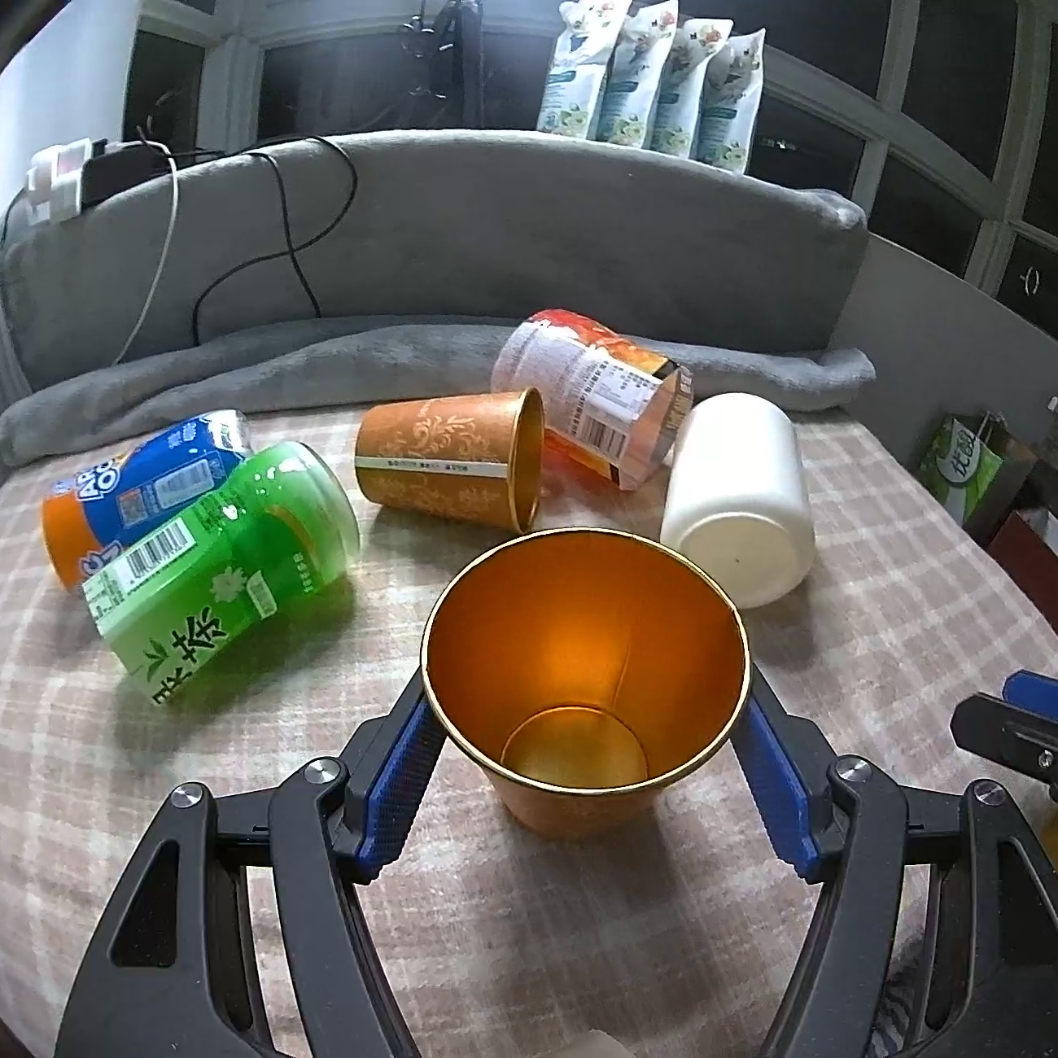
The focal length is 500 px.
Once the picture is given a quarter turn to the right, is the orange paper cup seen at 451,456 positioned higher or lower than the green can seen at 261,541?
lower
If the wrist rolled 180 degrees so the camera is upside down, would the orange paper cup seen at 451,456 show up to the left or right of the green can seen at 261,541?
left
